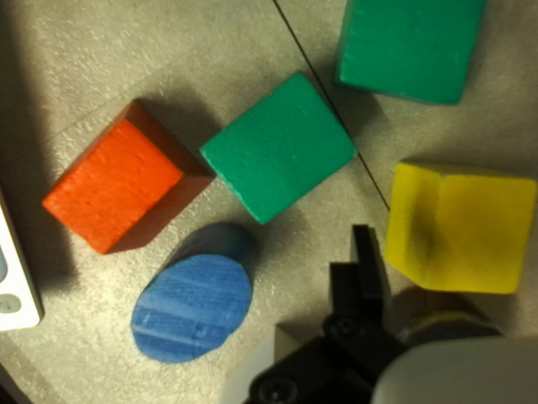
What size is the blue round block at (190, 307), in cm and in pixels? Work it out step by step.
Actual size ≈ 4.2 cm
Edge pixels: (134, 337), (248, 278)
Size in pixels = √((248 - 134)² + (337 - 278)²) = 128 px
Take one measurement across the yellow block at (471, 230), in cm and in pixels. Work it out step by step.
Actual size ≈ 4.9 cm
Edge pixels: (389, 220), (527, 238)
Size in pixels = √((527 - 389)² + (238 - 220)²) = 139 px
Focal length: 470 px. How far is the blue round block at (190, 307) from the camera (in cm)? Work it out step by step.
Depth = focal length × actual size / size in pixels = 470 × 4.2 / 128 = 15.4 cm
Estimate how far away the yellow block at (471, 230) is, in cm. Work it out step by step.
Depth = focal length × actual size / size in pixels = 470 × 4.9 / 139 = 16.6 cm
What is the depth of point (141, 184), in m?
0.15
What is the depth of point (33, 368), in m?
0.20
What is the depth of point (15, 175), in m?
0.18
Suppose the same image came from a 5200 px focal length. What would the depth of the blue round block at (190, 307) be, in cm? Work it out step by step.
Depth = focal length × actual size / size in pixels = 5200 × 4.2 / 128 = 170.6 cm
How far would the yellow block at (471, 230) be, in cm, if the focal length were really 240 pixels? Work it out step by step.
Depth = focal length × actual size / size in pixels = 240 × 4.9 / 139 = 8.5 cm
